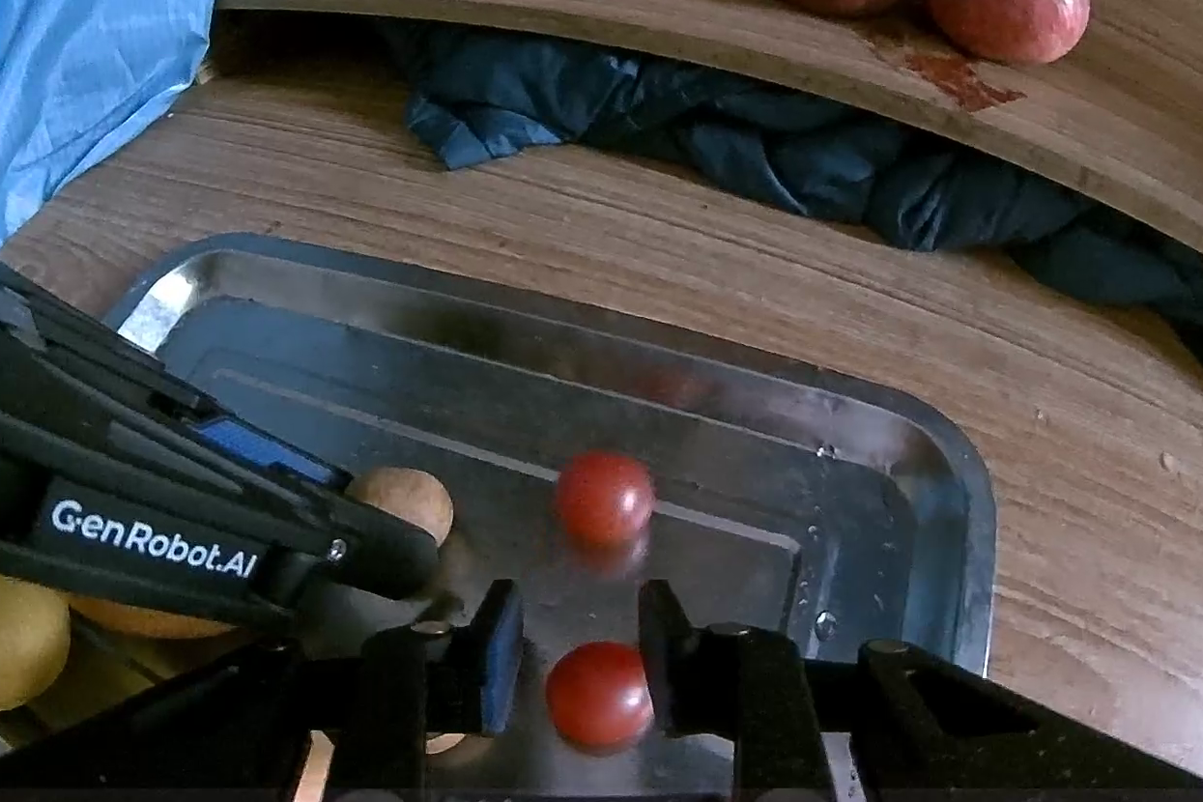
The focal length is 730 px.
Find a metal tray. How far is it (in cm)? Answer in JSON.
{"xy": [827, 508], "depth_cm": 19.9}
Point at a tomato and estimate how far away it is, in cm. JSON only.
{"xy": [602, 491], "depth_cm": 18.6}
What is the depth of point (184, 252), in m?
0.247
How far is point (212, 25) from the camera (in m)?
0.324
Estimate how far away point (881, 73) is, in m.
0.218
